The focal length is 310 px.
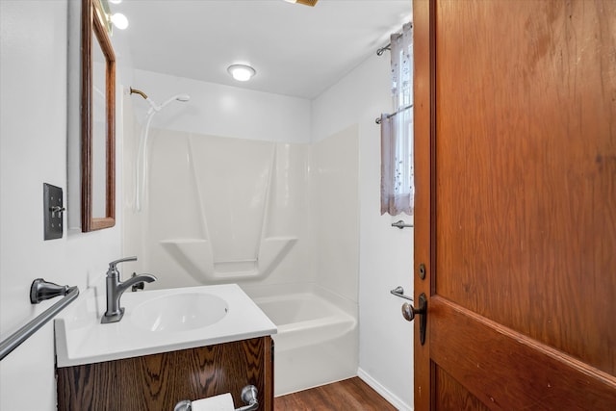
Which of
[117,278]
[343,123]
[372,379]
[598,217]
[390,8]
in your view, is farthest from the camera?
[343,123]

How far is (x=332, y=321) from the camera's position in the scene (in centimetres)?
234

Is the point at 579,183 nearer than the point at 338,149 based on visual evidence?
Yes

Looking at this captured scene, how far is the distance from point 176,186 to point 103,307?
63.0 inches

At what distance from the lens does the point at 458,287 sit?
0.85 metres

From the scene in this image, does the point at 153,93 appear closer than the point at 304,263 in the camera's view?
Yes

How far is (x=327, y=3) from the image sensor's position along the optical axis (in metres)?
1.73

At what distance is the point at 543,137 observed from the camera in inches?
24.5

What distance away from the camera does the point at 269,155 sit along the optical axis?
2.99m

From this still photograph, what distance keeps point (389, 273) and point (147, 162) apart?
6.90 feet

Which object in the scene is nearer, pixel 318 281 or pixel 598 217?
pixel 598 217

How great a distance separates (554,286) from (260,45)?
2.20 m

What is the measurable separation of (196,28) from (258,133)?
1.13m

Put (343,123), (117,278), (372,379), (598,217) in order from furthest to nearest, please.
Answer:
(343,123) → (372,379) → (117,278) → (598,217)

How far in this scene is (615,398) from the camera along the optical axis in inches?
19.5

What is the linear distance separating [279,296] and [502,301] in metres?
2.44

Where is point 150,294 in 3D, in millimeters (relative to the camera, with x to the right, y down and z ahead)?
(-777, 437, 1519)

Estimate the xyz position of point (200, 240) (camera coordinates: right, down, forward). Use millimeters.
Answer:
(-948, 306, 2719)

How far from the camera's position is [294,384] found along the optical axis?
2.11 meters

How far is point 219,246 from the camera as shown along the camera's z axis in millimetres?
2809

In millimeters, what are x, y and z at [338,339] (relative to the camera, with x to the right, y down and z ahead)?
(228, 1004, 2309)

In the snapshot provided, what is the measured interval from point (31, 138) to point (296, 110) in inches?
106

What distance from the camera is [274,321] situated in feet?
9.41
